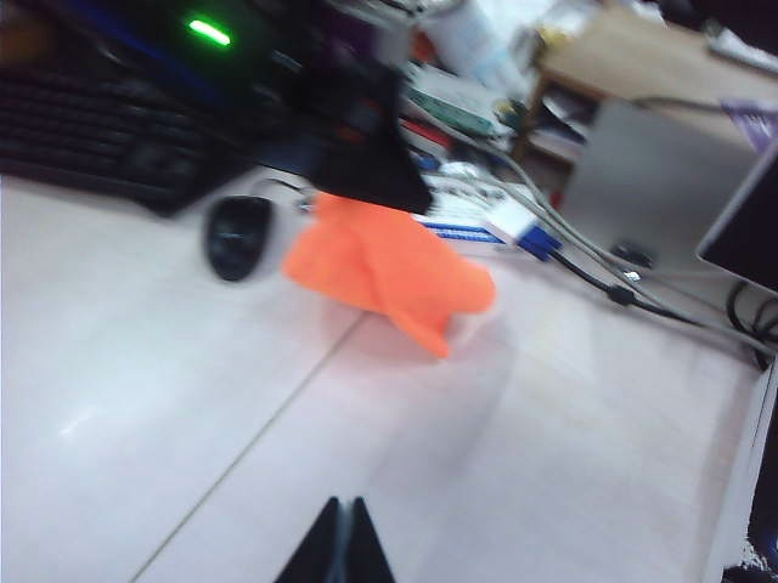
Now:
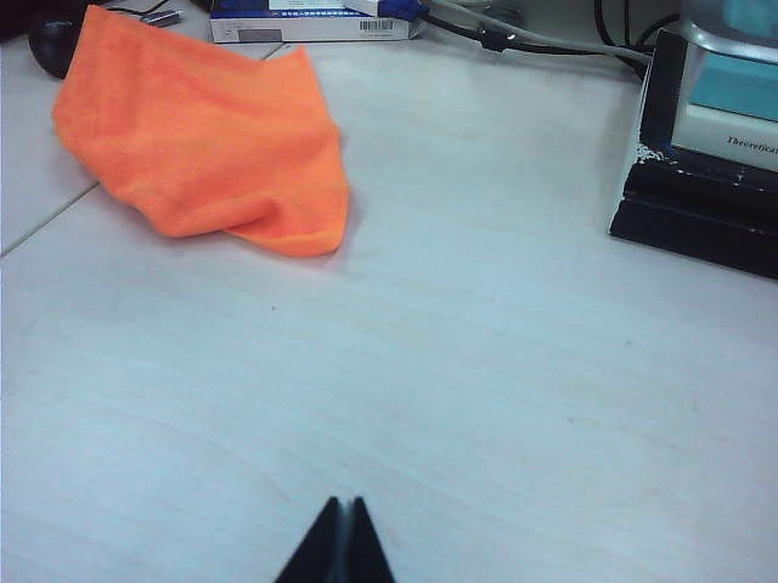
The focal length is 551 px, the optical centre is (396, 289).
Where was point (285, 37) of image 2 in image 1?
hidden
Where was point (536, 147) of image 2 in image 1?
[646, 455]
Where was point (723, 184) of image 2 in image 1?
out of view
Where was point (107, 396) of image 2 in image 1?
out of view
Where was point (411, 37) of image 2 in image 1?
[539, 261]
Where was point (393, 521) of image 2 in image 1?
out of view
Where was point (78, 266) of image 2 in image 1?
[239, 557]
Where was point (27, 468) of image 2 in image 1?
out of view
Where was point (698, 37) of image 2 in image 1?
out of view
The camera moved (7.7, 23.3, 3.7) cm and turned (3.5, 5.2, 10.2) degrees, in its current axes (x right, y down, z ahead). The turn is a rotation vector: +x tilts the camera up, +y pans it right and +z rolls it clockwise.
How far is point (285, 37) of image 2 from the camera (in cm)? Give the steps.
In image 1: hidden, so can't triangulate
Depth by eye ≈ 53.0 cm
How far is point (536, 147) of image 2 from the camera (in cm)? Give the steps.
In image 1: (646, 455)
Lens distortion: small
Corrected for the turn = (646, 455) rotated by (-3.5, -5.2, -10.2) degrees = (619, 443)
Disparity in y = 443 - 147 = 296 px
Pixels from centre = 443 - 289 = 154 px
Depth = (focal length · move down - pixels from centre · move ahead) / disparity = (551 · 23.3 - 154 · 3.7) / 296 = (12838.3 - 569.8) / 296 = 12268.5 / 296 = 41.4 cm
